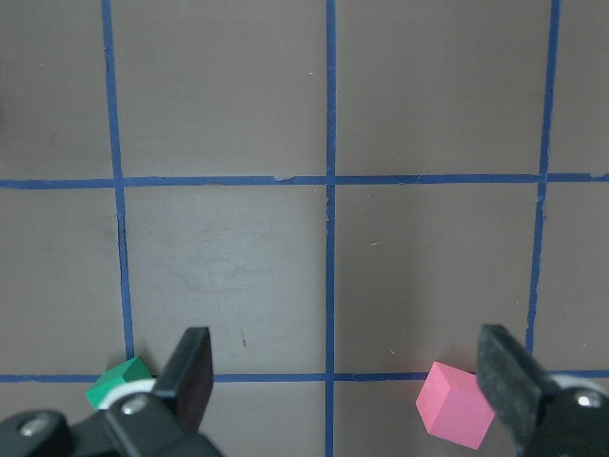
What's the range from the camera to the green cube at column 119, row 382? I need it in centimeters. Around 48.2 cm.
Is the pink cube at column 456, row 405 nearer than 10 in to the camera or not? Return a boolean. False
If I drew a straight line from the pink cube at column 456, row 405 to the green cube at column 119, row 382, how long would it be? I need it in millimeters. Looks like 363 mm.
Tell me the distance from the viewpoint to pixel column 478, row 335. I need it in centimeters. Approximately 52.8 cm.
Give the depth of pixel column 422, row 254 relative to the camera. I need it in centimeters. Looks like 51.2 cm.
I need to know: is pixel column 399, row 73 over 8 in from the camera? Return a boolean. True
